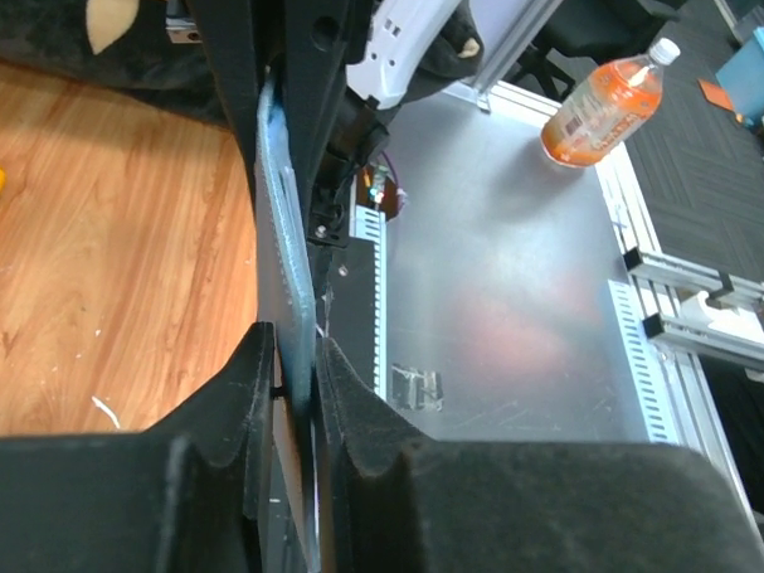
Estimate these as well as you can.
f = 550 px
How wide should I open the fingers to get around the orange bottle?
About 9.9 cm.
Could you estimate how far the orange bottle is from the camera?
About 74.0 cm.
